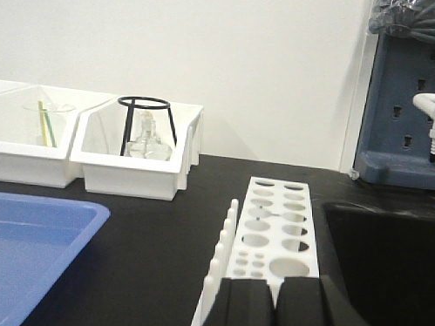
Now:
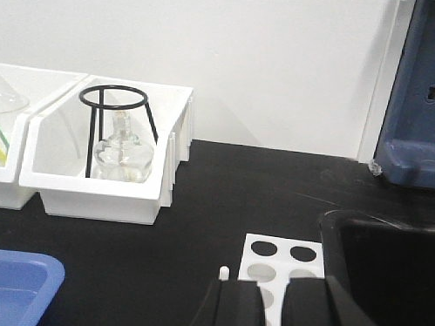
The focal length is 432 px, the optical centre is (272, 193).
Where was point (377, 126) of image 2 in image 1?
[353, 142]
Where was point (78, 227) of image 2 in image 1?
[112, 199]
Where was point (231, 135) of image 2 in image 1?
[233, 151]
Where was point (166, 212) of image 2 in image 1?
[181, 193]
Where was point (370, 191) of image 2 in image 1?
[350, 189]
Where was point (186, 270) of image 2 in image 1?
[200, 225]
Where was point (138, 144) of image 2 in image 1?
[160, 143]
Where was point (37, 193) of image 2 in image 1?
[78, 178]
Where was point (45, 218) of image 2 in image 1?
[85, 193]
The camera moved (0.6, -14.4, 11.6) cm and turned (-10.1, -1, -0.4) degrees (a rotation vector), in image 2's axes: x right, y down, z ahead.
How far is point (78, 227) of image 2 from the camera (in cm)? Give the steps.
Match in image 1: (112, 199)
Lens distortion: small
With the camera's turn undone = (112, 199) rotated by (10.1, 1, 0.4) degrees = (119, 121)
Disparity in y = 121 - 227 = -106 px
Pixels from centre = 121 - 193 = -72 px
Depth = (focal length × move down - pixels from centre × move ahead) / disparity = (432 × (-14.4) - (-72) × 11.6) / (-106) = (-6220.8 - (-835.2)) / (-106) = -5385.6 / (-106) = 50.8 cm
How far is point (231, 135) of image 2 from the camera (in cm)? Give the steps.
Match in image 1: (233, 151)
Lens distortion: small
With the camera's turn undone = (233, 151) rotated by (10.1, 1, 0.4) degrees = (240, 72)
Disparity in y = 72 - 135 = -63 px
Pixels from centre = 72 - 193 = -121 px
Depth = (focal length × move down - pixels from centre × move ahead) / disparity = (432 × (-14.4) - (-121) × 11.6) / (-63) = (-6220.8 - (-1403.6)) / (-63) = -4817.2 / (-63) = 76.5 cm
